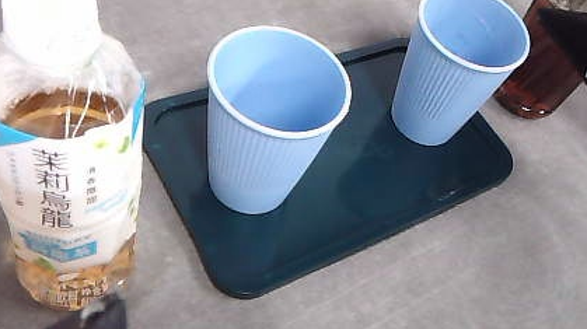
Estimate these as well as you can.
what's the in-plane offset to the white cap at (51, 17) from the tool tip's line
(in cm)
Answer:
Left by 10.8 cm; up by 3.8 cm
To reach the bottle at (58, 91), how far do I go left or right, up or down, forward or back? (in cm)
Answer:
Left by 11.4 cm; up by 1.0 cm; forward by 12.7 cm
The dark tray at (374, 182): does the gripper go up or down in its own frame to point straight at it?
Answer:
Down
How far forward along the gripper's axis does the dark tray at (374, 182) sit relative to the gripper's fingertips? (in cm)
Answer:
33.9 cm
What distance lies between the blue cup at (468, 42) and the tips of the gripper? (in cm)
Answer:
40.1 cm
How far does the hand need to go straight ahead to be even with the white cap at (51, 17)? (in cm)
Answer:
11.8 cm
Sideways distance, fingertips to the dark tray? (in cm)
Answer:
Right by 0.9 cm
